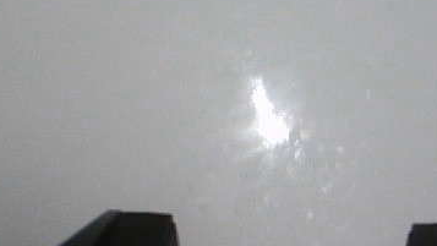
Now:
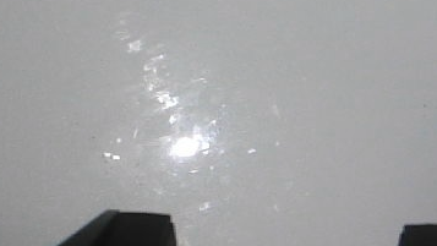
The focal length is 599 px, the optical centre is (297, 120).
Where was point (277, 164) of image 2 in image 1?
[376, 203]
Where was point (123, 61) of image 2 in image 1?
[210, 109]
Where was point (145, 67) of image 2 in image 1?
[232, 112]
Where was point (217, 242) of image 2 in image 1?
out of view
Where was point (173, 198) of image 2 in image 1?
out of view
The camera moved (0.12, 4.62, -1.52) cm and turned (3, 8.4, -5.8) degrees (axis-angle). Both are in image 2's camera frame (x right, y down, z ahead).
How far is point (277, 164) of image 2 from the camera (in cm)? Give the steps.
Same point in image 1: (376, 203)
Lens distortion: small
Corrected for the turn = (376, 203) rotated by (-3, -8.4, 5.8) degrees = (278, 238)
Shift in y = 238 - 164 = 74 px
Pixels from centre = 238 - 120 = 118 px
Depth = (focal length × move down - pixels from centre × move ahead) / shift = (599 × 4.62 - 118 × (-1.52)) / 74 = (2767.38 - (-179.36)) / 74 = 2946.74 / 74 = 39.8 cm
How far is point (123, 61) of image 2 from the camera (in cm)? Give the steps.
Same point in image 1: (210, 109)
Lens distortion: small
Corrected for the turn = (210, 109) rotated by (-3, -8.4, 5.8) degrees = (118, 127)
Shift in y = 127 - 61 = 66 px
Pixels from centre = 127 - 120 = 7 px
Depth = (focal length × move down - pixels from centre × move ahead) / shift = (599 × 4.62 - 7 × (-1.52)) / 66 = (2767.38 - (-10.64)) / 66 = 2778.02 / 66 = 42.1 cm
